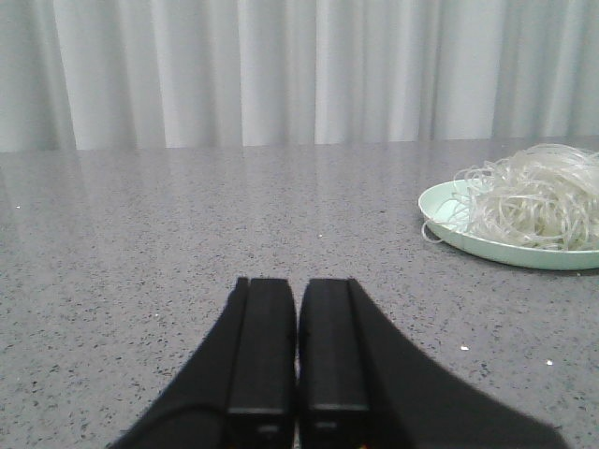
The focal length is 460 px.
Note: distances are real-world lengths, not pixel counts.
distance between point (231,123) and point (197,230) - 39.6 centimetres
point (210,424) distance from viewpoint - 6.3 centimetres
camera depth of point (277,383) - 7.7 centimetres
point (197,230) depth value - 44.1 centimetres
